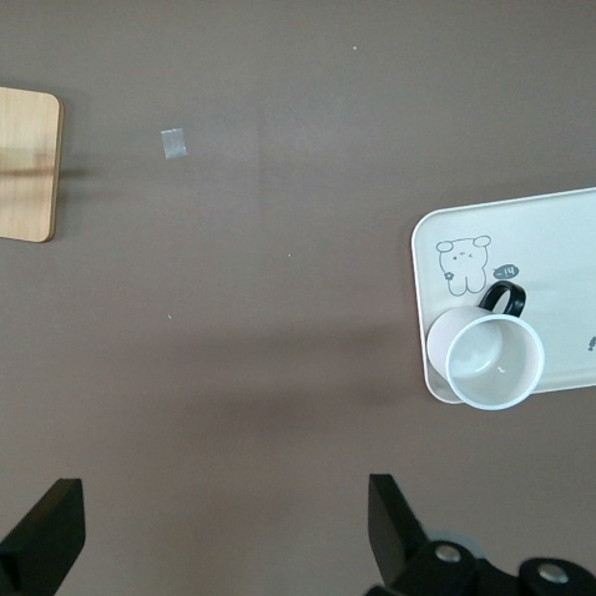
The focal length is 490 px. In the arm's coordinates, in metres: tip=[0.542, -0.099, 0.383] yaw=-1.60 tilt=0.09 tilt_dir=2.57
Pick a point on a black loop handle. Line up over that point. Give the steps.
Black loop handle: at (500, 287)
Spot straight below the gripper: (266, 302)
Gap right in the image ≈ 0.249 m
Gap up in the image ≈ 0.019 m
Image right, in the arm's axes = (cos(yaw), sin(yaw)) = (cos(-1.60), sin(-1.60)) = (-0.029, -1.000)
Image up, in the arm's axes = (-sin(yaw), cos(yaw)) = (1.000, -0.029)
Move = gap right · image right + gap up · image up = 0.249 · (-0.029, -1.000) + 0.019 · (1.000, -0.029) = (0.012, -0.250) m
Goal = tip + move = (0.542, -0.099) + (0.012, -0.250) = (0.554, -0.349) m
Length of the move = √(0.012² + (-0.250)²) = 0.250 m
Lined up already (within 0.02 m)? 0.250 ≥ 0.02, so no
